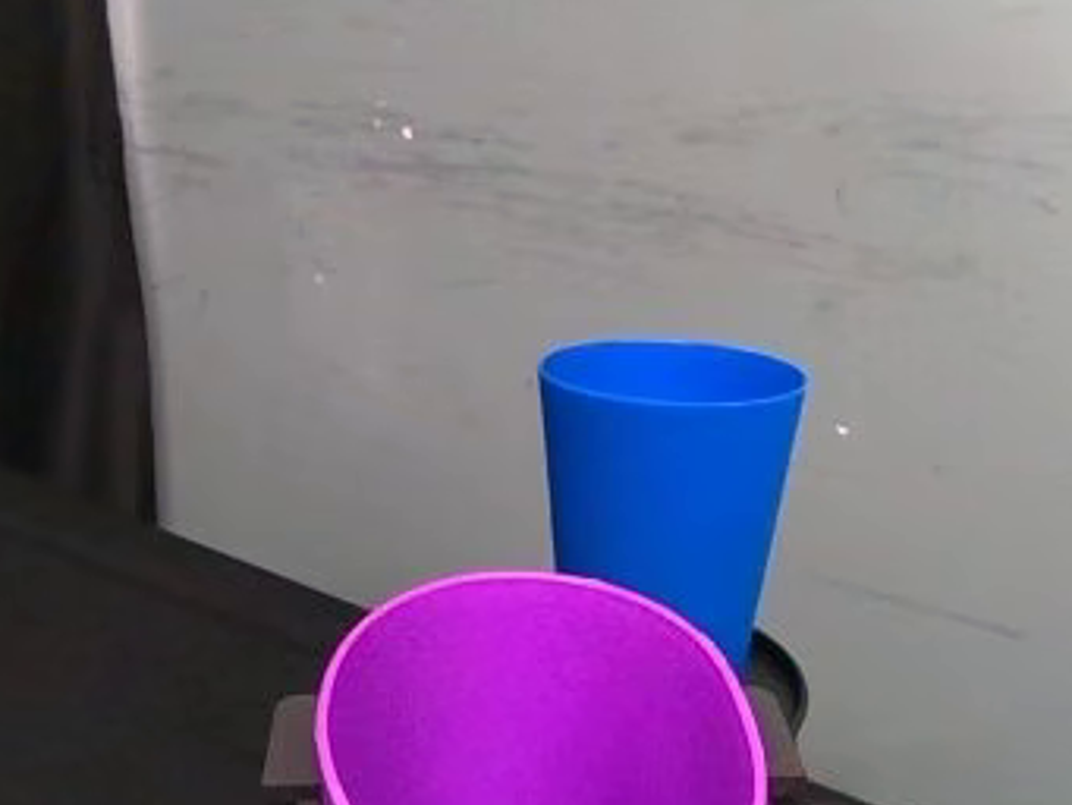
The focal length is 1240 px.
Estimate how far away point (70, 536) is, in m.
0.634
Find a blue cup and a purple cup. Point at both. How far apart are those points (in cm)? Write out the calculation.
Blue cup: at (671, 488), depth ≈ 27.5 cm
Purple cup: at (526, 800), depth ≈ 17.2 cm
Offset in the image plane ≈ 5.0 cm
Depth offset = 27.5 - 17.2 = 10.3 cm
Total distance = sqrt(offset in the image plane^2 + depth offset^2) = sqrt(5.0^2 + 10.3^2) = 11.4 cm
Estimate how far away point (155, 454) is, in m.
1.095
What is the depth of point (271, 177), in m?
0.958
